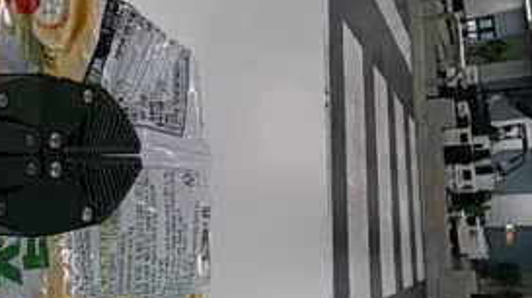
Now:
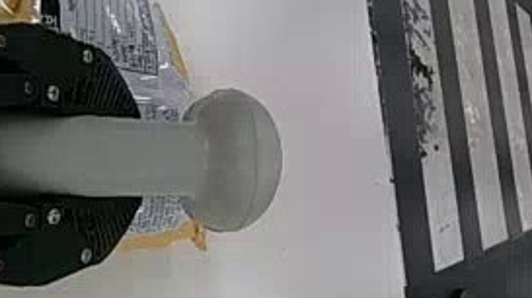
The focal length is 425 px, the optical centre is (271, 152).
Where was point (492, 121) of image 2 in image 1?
[367, 193]
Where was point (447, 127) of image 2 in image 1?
[332, 193]
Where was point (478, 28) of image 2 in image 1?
[364, 108]
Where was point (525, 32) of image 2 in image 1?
[398, 119]
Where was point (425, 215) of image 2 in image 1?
hidden
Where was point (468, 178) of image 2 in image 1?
[344, 244]
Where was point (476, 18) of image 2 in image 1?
[364, 100]
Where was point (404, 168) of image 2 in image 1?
hidden
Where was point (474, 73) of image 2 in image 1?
[358, 148]
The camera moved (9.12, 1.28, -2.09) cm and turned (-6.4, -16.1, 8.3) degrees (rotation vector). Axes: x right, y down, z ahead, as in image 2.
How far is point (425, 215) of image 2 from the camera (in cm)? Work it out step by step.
Match in image 1: hidden, so can't triangulate
Depth ≈ 226.2 cm
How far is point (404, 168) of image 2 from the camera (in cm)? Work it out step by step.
Match in image 1: hidden, so can't triangulate
Depth ≈ 216.9 cm
